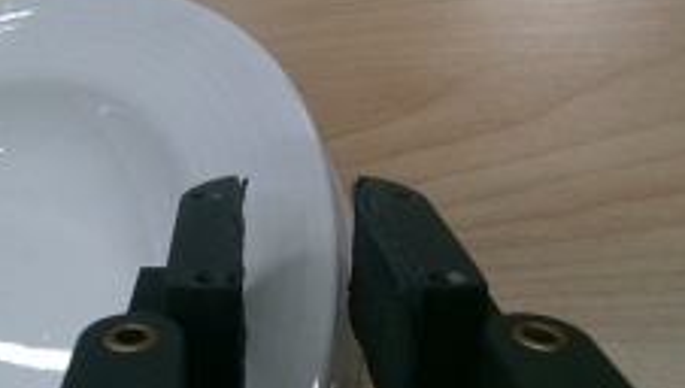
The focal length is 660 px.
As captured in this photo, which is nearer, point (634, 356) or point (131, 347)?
point (131, 347)

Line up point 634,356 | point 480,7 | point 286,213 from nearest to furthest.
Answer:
1. point 286,213
2. point 634,356
3. point 480,7

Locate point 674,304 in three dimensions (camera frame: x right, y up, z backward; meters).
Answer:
(0.070, -0.024, -0.152)

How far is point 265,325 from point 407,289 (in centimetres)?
2.5

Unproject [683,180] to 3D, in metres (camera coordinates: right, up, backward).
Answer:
(0.080, 0.003, -0.170)

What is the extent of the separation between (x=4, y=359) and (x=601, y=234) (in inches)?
5.73

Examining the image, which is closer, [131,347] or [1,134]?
[131,347]

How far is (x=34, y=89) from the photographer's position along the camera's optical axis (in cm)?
16.9

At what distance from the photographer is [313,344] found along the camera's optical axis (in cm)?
8.7

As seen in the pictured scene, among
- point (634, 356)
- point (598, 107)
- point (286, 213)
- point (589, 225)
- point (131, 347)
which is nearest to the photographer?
point (131, 347)

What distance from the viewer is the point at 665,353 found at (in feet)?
0.480

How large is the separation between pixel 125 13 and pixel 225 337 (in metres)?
0.123

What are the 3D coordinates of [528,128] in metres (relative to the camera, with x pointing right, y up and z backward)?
(0.050, 0.018, -0.189)

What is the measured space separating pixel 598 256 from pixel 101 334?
5.02 inches

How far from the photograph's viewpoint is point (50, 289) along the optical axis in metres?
0.157

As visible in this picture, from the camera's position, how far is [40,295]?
15.7 centimetres

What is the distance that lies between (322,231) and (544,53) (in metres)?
0.134

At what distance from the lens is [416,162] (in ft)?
0.620

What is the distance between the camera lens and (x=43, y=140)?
0.172m

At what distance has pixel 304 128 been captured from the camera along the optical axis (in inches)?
4.31

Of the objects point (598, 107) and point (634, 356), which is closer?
point (634, 356)

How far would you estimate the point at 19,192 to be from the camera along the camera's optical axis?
172 mm
